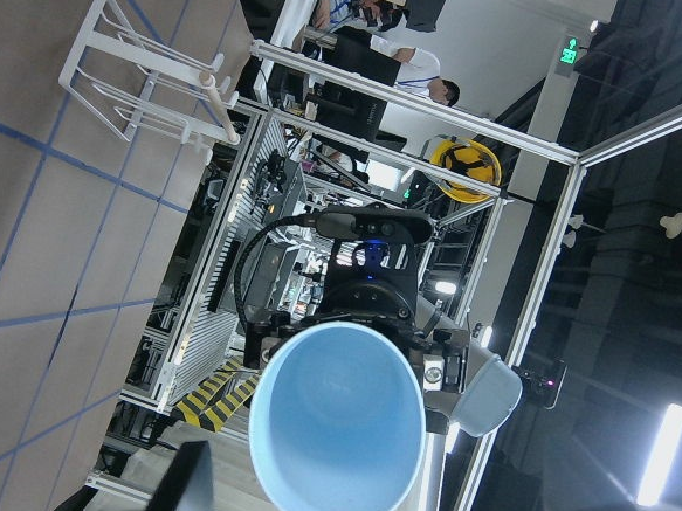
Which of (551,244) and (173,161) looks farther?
(551,244)

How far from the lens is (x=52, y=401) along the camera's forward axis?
3.236 ft

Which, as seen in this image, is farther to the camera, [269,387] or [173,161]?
[173,161]

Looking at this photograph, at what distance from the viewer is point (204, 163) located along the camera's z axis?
139.8 centimetres

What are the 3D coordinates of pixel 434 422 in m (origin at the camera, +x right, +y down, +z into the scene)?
(0.093, 0.167, 0.548)

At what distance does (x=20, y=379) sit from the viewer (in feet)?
2.76

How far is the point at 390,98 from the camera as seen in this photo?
1.49 meters

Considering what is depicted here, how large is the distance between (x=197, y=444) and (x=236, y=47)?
1.35 m

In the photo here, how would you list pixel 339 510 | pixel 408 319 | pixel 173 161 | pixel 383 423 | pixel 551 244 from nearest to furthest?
pixel 339 510 < pixel 383 423 < pixel 408 319 < pixel 173 161 < pixel 551 244

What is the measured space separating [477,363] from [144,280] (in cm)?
94.5

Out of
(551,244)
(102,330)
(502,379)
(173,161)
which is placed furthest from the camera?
(551,244)

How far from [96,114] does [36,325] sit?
0.33 metres

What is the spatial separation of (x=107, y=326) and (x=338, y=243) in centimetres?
89.0

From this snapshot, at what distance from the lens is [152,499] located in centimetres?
9.9

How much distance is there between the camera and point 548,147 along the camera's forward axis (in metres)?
1.44

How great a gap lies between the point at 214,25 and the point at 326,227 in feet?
2.98

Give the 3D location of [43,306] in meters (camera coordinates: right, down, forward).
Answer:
(-0.449, 0.078, 0.825)

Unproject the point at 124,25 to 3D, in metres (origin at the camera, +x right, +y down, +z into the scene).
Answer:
(-0.312, -0.332, 0.784)

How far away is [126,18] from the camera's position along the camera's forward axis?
783 millimetres

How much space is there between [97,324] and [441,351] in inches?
36.90

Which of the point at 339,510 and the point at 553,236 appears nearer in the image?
the point at 339,510

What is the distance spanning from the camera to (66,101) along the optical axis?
2.316 feet

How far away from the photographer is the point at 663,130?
1046 mm
